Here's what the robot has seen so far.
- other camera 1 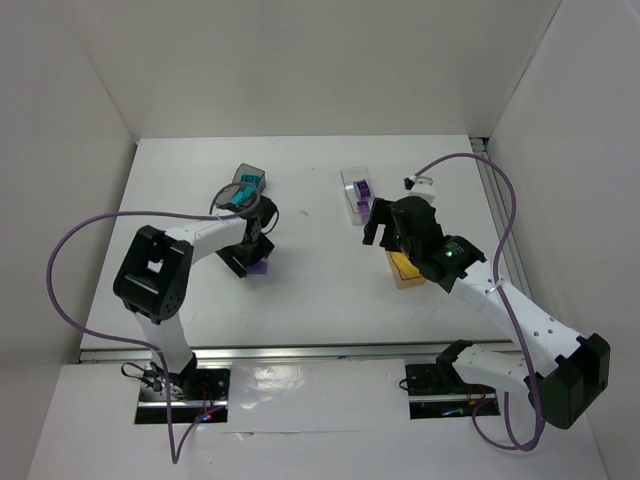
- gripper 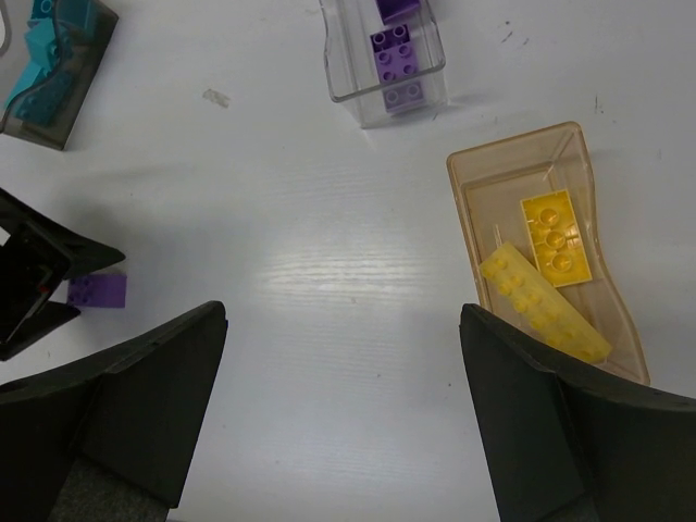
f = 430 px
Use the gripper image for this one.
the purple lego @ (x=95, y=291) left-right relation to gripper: left
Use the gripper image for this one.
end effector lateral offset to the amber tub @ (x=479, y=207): right 0.097 meters
